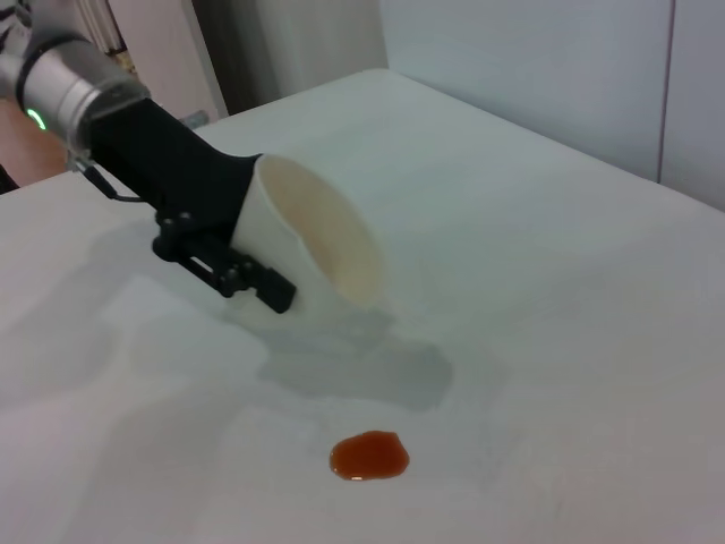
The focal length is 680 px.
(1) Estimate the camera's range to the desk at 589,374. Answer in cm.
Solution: roughly 40.0 centimetres
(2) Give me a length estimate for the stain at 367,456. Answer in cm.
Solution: roughly 4.3 centimetres
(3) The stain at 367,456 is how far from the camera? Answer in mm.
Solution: roughly 374 millimetres
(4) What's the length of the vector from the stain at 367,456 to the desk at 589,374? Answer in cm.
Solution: roughly 13.7 centimetres
